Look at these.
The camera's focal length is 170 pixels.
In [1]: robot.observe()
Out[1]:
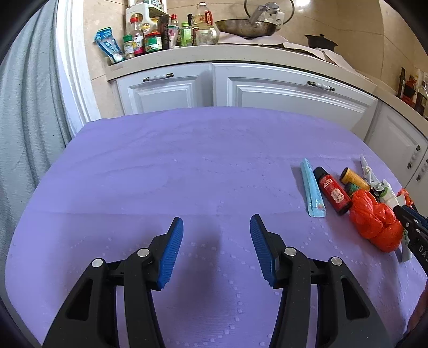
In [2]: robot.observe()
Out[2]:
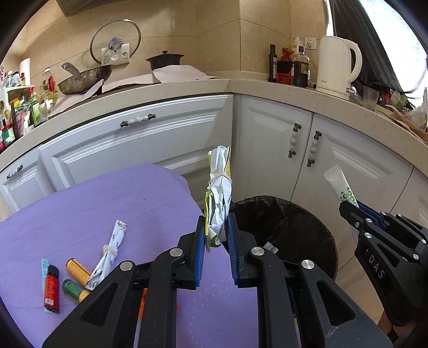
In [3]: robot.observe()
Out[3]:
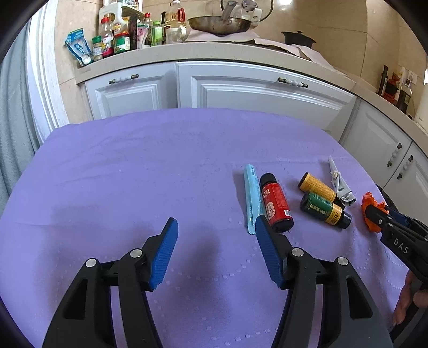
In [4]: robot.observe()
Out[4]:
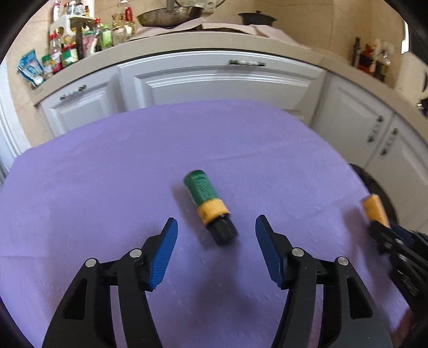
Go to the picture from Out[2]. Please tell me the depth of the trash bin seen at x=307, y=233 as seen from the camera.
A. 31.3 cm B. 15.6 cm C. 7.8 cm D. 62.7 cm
A
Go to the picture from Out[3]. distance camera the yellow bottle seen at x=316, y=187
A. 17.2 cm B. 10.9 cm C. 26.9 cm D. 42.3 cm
A
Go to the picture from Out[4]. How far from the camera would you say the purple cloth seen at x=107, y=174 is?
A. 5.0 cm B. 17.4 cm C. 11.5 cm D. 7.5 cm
B
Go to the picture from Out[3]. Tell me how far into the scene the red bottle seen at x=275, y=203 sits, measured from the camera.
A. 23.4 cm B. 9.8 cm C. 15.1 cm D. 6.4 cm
C
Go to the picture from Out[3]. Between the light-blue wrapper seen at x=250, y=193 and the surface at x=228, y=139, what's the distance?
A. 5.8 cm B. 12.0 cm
B
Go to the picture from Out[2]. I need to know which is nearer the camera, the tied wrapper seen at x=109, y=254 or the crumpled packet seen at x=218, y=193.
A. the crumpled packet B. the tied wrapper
A
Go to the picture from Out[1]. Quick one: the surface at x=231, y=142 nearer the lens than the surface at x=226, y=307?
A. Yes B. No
B
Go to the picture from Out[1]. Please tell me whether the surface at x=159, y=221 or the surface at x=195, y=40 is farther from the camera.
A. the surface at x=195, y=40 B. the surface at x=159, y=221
A
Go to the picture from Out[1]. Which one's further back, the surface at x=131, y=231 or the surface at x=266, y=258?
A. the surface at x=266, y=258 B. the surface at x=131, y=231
B
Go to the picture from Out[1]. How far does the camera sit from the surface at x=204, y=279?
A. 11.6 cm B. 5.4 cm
A
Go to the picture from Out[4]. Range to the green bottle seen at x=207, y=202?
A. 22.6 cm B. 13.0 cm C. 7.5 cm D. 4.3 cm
B
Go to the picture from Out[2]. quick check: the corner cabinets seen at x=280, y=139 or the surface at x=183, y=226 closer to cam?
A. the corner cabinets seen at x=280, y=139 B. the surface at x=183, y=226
B
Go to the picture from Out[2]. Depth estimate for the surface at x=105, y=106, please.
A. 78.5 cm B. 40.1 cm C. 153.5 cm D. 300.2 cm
B
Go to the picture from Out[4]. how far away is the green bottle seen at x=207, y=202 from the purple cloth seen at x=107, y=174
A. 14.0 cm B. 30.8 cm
A
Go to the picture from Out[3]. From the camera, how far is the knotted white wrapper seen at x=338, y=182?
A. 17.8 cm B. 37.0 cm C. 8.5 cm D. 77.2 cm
A
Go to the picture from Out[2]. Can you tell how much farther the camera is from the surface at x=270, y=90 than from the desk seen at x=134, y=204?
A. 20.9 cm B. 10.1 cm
A
